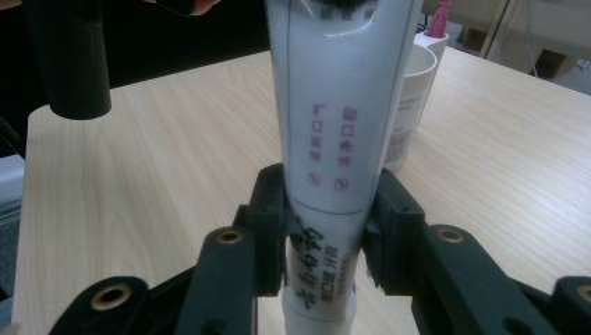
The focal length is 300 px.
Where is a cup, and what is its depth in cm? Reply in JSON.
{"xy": [409, 116], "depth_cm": 22.6}
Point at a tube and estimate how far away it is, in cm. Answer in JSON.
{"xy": [342, 41], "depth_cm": 4.7}
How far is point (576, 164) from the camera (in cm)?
27.9
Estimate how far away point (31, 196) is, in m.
0.251
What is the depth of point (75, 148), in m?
0.298
